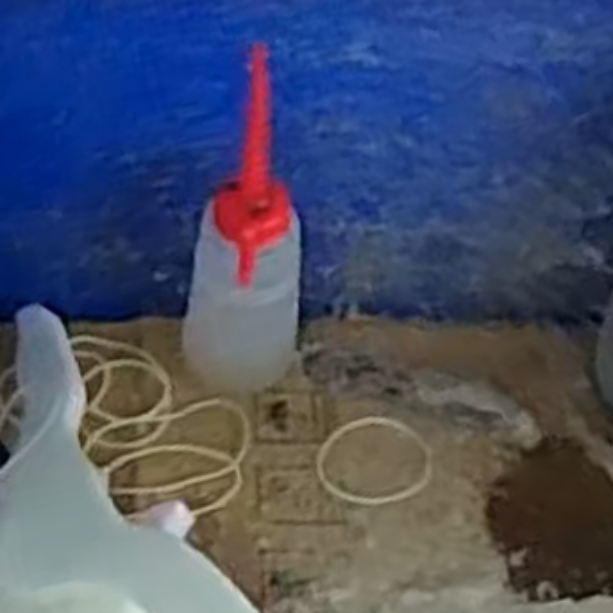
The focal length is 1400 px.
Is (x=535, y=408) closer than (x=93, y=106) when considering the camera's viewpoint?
No

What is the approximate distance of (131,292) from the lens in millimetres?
665

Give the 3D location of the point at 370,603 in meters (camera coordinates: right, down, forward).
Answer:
(0.026, 0.120, 0.578)

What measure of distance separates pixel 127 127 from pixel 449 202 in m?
0.153

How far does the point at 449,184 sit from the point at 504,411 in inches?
4.16

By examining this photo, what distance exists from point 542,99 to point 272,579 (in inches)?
9.14

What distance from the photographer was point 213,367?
652mm

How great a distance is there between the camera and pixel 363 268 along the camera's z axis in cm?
66.8

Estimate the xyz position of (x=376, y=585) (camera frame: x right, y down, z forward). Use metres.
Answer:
(0.029, 0.114, 0.584)

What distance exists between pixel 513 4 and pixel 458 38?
0.088 ft

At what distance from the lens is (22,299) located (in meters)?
0.659

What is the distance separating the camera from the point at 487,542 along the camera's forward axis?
1.987 feet

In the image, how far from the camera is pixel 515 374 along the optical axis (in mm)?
671

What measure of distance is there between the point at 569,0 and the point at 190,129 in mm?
168

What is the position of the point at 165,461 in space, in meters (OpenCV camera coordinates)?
(-0.062, 0.068, 0.618)

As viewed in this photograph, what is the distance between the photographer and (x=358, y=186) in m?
0.629

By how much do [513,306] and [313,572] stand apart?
17.9 cm

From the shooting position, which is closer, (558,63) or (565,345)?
(558,63)

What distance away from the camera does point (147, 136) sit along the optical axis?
0.603 metres

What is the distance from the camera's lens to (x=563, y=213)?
2.138 feet
